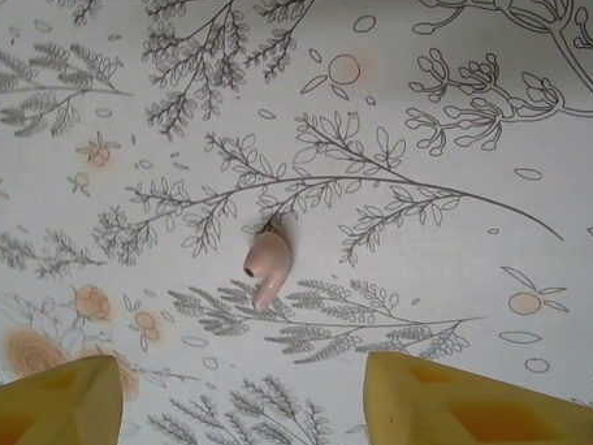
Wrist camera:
fingertip-to-small rounded pinkish earbud distance: 0.074 m.
